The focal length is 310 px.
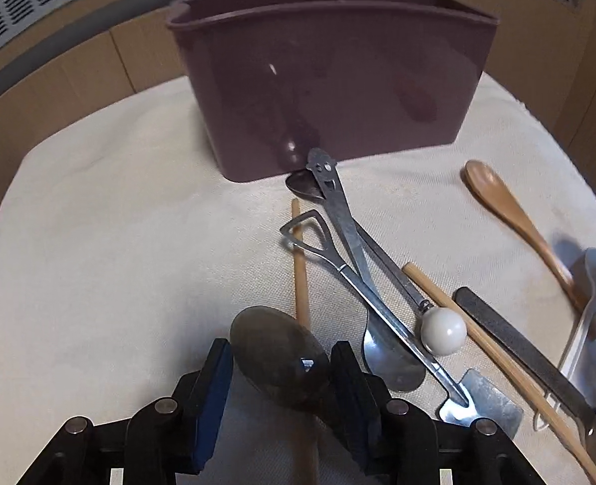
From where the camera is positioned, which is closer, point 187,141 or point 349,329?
point 349,329

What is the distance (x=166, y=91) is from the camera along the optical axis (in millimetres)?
269

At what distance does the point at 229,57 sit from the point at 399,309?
0.451ft

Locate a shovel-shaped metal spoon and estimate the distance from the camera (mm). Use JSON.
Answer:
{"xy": [379, 308], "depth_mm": 135}

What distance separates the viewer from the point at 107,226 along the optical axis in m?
0.17

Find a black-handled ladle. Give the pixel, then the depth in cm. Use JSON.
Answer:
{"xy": [530, 358], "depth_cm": 11.4}

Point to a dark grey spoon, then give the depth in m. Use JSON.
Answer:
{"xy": [274, 353], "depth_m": 0.111}

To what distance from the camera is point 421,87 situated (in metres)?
0.15

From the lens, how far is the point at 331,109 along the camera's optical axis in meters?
0.15

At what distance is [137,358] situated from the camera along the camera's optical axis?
0.13 metres

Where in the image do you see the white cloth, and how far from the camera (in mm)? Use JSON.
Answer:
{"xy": [104, 278], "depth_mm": 152}

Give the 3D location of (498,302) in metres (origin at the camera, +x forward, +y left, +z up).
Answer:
(0.134, -0.105, -0.029)

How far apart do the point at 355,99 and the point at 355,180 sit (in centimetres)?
5.0

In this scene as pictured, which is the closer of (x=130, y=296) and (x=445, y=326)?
(x=445, y=326)

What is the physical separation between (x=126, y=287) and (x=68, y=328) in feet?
0.15

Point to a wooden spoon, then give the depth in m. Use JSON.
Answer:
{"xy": [505, 208], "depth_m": 0.162}

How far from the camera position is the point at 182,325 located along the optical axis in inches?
5.37

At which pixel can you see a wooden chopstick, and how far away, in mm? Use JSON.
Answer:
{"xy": [302, 268], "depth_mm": 150}

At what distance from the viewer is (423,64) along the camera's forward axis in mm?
140

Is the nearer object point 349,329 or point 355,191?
point 349,329

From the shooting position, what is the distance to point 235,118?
145mm

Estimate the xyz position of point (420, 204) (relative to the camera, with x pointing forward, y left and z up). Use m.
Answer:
(0.171, -0.072, 0.023)
